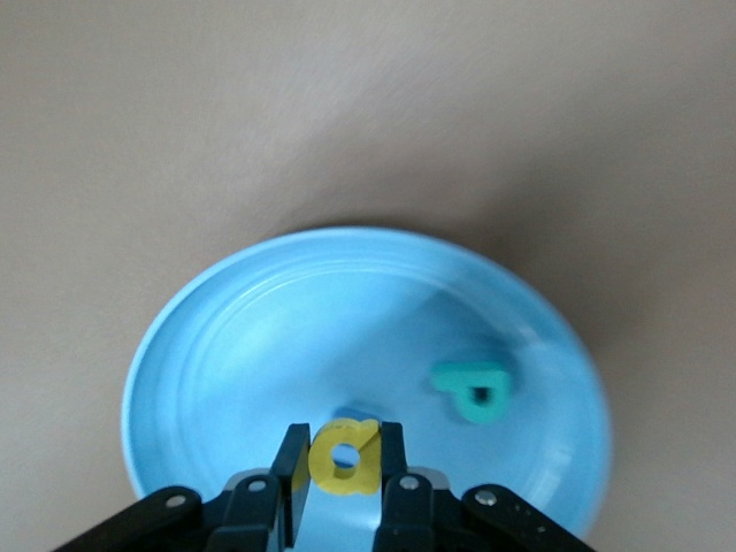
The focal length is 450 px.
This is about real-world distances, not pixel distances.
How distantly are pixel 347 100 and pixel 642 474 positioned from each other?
213 millimetres

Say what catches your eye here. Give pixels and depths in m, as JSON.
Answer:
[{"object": "blue plate", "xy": [243, 346], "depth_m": 0.191}]

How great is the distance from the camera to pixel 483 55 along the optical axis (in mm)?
162

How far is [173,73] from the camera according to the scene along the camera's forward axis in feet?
0.553

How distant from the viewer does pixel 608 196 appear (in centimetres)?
17.3

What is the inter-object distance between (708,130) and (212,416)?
0.233 meters

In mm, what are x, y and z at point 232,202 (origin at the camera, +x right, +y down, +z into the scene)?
(-56, -32, 181)

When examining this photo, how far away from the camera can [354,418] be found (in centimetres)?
19.8

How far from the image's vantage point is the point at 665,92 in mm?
162

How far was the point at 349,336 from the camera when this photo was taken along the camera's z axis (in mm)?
188

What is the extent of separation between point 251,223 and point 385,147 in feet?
0.206

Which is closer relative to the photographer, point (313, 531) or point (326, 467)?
point (326, 467)

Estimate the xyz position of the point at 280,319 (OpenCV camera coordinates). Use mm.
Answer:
(-38, 16, 186)

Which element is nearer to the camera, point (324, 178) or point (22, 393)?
point (324, 178)

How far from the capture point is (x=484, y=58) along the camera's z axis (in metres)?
0.162

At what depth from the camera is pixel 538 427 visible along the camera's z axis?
188mm

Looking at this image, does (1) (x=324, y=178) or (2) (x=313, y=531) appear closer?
(1) (x=324, y=178)

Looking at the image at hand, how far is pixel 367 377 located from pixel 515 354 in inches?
2.47
